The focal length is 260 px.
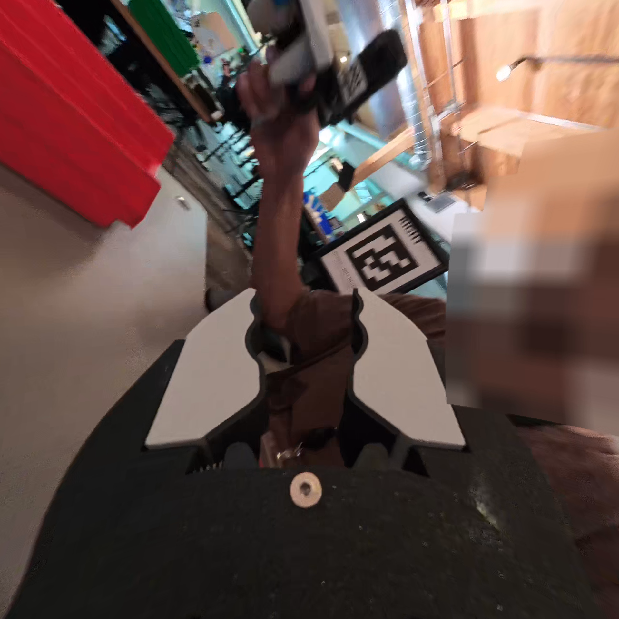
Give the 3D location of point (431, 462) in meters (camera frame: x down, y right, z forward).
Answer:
(0.034, 0.027, 0.057)

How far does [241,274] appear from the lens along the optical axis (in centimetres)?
253.3

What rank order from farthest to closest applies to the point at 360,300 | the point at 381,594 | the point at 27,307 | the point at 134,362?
the point at 134,362, the point at 27,307, the point at 360,300, the point at 381,594

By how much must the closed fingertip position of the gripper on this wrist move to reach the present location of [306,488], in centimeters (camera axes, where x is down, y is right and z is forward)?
(4.5, 0.1, -9.2)

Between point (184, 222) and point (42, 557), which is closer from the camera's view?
point (42, 557)

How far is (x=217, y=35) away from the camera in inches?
73.22

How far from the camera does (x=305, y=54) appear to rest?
22.4cm

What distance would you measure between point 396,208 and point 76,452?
0.789 meters

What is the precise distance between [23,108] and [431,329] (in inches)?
20.58

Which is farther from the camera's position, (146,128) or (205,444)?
(146,128)

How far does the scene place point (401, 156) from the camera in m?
4.463

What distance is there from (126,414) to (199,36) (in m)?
2.750

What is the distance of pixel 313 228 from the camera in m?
2.655

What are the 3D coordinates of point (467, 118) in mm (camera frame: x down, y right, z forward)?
(-2536, 2104, 3448)

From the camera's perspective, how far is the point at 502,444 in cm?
6.0

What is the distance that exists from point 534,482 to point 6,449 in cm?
25.5

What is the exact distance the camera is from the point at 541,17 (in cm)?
227.0

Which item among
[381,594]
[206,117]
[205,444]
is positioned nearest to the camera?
[381,594]

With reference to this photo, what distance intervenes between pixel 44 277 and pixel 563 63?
393.6 cm

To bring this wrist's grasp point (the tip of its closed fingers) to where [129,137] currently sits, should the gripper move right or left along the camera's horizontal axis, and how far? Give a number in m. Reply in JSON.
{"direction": "left", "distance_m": 0.283}

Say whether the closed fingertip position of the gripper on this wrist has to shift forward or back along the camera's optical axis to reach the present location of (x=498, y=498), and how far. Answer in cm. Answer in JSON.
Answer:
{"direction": "back", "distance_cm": 9.2}

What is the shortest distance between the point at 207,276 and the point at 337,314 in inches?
65.94

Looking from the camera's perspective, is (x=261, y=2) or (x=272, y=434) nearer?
(x=261, y=2)

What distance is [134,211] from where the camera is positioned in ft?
1.012

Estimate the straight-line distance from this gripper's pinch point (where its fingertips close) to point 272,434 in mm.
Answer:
333

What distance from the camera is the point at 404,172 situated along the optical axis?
490.1 cm

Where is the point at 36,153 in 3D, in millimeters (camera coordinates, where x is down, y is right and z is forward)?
(-152, -265, 252)
